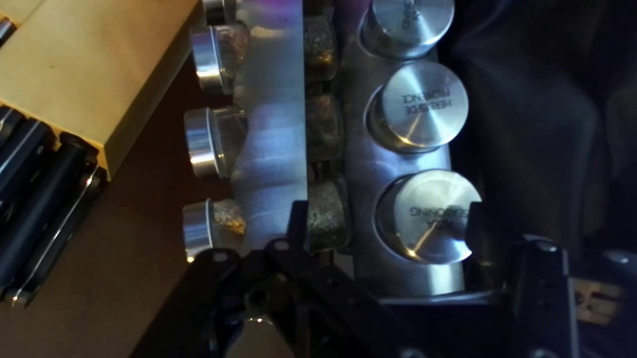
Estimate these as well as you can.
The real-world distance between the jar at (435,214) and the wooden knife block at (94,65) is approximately 10.9 in.
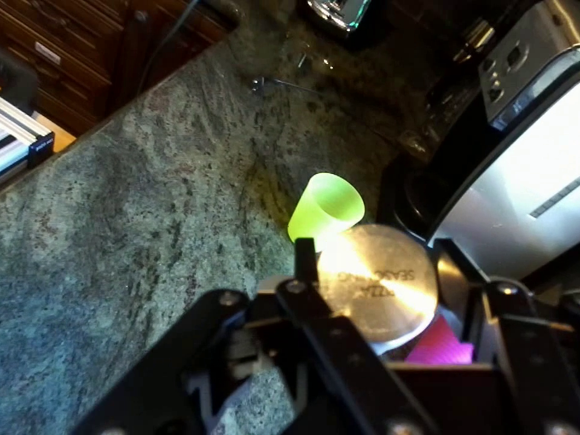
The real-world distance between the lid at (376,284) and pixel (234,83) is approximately 25.0 in.
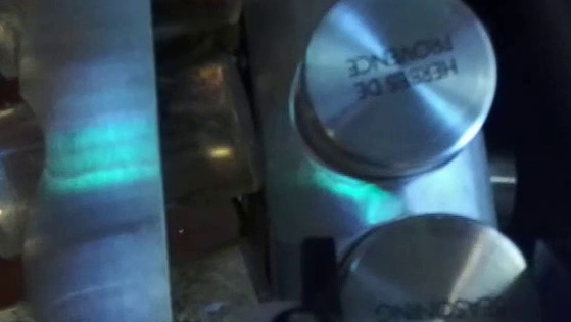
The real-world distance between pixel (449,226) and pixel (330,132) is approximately 1.4 in.
